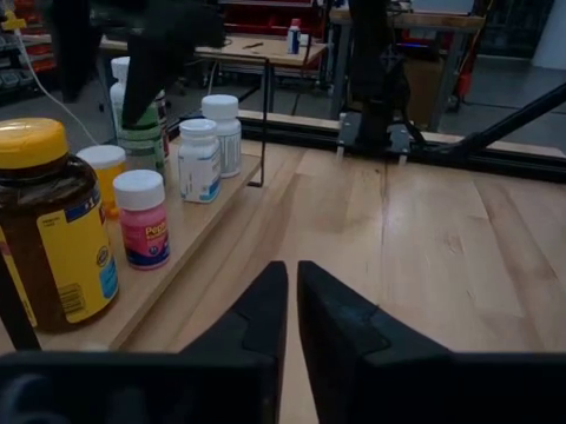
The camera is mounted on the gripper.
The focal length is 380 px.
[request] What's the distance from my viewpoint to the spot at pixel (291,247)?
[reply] Roughly 17.4 inches from the viewpoint.
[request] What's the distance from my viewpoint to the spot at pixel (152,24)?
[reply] Roughly 10.0 inches from the viewpoint.
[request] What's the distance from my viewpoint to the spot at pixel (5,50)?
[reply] Roughly 131.6 inches from the viewpoint.
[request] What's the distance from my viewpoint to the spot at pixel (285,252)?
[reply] Roughly 17.1 inches from the viewpoint.
